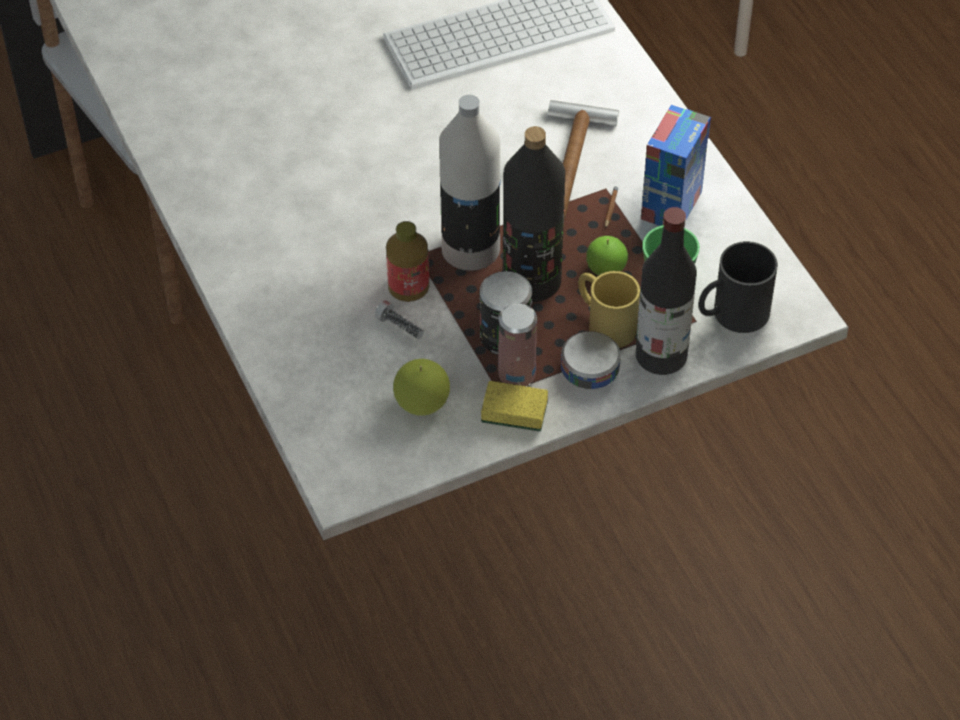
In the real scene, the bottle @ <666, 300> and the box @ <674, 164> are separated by 0.28 m, point to point.
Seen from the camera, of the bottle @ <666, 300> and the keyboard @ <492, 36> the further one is the keyboard.
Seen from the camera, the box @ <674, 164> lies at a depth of 3.23 m.
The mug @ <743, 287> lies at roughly 3.14 m from the camera.
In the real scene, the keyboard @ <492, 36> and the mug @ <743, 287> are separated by 0.71 m, point to point.
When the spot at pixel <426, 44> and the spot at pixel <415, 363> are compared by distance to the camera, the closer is the spot at pixel <415, 363>.
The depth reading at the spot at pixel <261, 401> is 3.15 m.
